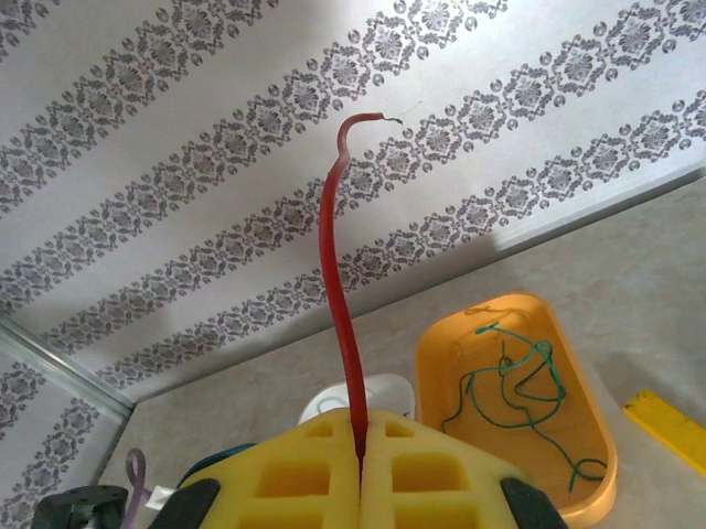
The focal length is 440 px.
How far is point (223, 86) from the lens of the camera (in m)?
0.542

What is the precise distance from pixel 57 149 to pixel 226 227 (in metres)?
0.254

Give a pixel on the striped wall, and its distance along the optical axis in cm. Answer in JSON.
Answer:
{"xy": [167, 143], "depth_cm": 59.4}

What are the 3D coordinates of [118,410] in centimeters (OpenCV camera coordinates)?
(-52.5, 31.6, 96.2)

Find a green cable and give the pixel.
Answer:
[519,386]

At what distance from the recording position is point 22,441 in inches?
31.41

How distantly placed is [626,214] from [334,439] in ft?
2.059

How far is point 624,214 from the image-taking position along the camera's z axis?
57.6 cm

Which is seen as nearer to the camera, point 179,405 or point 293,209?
point 293,209

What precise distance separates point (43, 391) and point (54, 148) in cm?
52.6

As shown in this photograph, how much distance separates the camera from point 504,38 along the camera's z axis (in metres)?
0.487

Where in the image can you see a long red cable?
(337, 276)

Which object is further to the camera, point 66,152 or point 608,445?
point 66,152

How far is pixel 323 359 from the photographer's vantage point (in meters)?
0.708

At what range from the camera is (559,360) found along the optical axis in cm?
44.3

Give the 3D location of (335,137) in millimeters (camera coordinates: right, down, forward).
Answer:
(-23, -175, 574)

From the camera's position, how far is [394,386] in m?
0.521

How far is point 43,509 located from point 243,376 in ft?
1.420

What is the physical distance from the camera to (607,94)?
516mm

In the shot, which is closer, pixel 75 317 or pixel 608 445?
pixel 608 445
